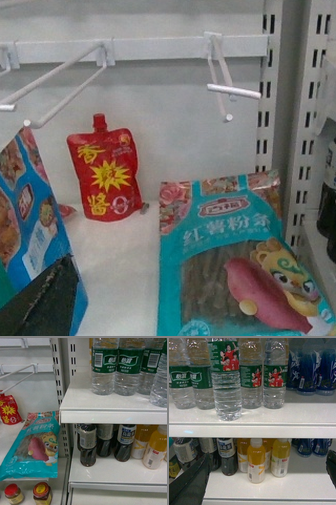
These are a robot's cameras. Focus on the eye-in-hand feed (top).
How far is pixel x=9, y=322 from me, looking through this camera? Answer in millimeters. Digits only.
78
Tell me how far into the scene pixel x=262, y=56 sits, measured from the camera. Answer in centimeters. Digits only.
63.1
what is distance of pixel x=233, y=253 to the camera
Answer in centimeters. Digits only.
52.2
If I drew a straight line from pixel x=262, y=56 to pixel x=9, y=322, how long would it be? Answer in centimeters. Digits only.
61.1
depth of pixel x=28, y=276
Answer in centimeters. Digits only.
41.4
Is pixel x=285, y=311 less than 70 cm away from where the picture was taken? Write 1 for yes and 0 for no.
1
